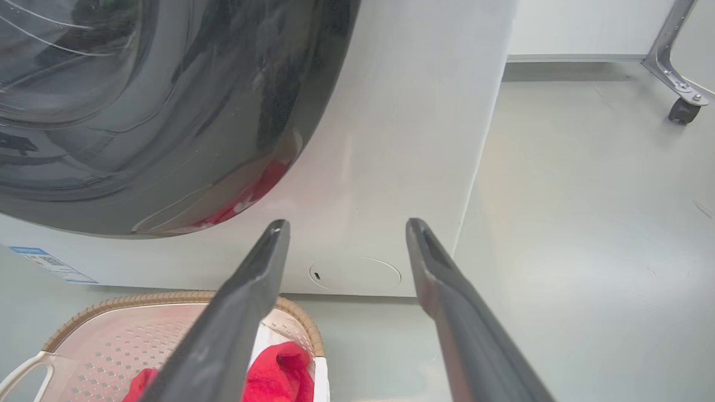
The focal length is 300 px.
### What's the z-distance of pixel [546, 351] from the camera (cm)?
Roughly 36.9 centimetres.

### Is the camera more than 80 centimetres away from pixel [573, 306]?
no

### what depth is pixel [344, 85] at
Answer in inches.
7.6 inches from the camera.

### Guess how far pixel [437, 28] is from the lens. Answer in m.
0.169 metres from the camera.

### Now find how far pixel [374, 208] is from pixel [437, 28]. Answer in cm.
My estimate is 15.2 centimetres.

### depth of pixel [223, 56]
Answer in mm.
It's roughly 169 millimetres from the lens.

